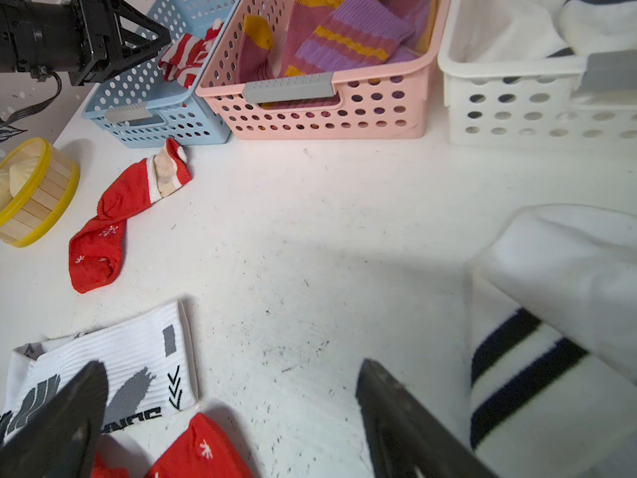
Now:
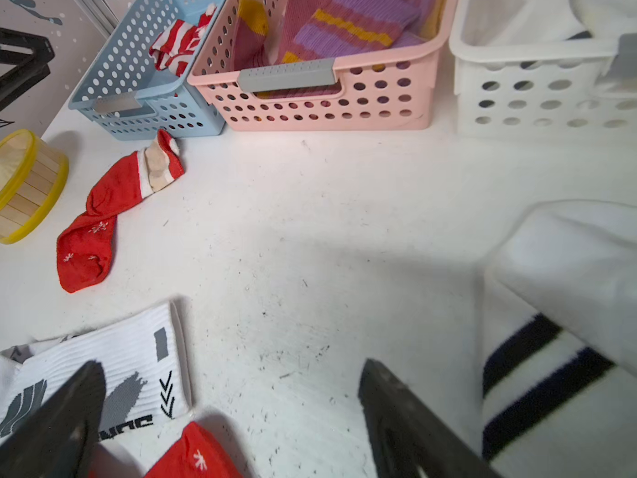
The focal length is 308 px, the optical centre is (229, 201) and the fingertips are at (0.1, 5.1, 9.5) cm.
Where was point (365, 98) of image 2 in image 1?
[362, 109]
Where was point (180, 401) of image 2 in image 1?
[188, 394]
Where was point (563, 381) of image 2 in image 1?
[543, 369]
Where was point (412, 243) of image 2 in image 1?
[406, 244]
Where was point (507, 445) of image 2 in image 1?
[491, 430]
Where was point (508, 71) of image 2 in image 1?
[492, 85]
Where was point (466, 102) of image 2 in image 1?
[456, 113]
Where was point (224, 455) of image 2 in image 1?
[229, 444]
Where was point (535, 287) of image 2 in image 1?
[519, 284]
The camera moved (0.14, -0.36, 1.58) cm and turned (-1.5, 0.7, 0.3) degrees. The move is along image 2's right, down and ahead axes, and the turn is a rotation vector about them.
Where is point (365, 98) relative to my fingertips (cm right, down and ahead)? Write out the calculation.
Same point in image 1: (362, 109)
Lens distortion: small
Corrected for the turn = (362, 109) rotated by (1.5, -0.7, -0.3) degrees = (358, 100)
Shift in x = 358 − 365 = -7 px, too small to triangulate
Depth ≈ 23.8 cm
Right of the camera ≈ 10.5 cm
Down from the camera ≈ -7.4 cm
Offset = (right, down, depth) − fingertips = (10.5, -7.4, 23.8) − (0.1, 5.1, 9.5) = (10.4, -12.5, 14.3) cm
Is that point where the fingertips would close? no
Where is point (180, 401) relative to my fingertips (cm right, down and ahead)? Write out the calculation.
Same point in image 1: (188, 394)
Lens distortion: small
Corrected for the turn = (188, 394) rotated by (1.5, -0.7, -0.3) degrees = (186, 383)
Shift in y = 383 − 401 = -18 px
Pixels from centre = 383 − 201 = 182 px
Depth = (focal length × move down − pixels from centre × move ahead) / shift = (308 × (-0.36) − 182 × 1.58) / (-18) = (-110.88 − 287.56) / (-18) = -398.44 / (-18) = 22.1 cm
Right of the camera ≈ -3.5 cm
Down from the camera ≈ 13.4 cm
Offset = (right, down, depth) − fingertips = (-3.5, 13.4, 22.1) − (0.1, 5.1, 9.5) = (-3.6, 8.3, 12.6) cm
Is that point where the fingertips would close? no
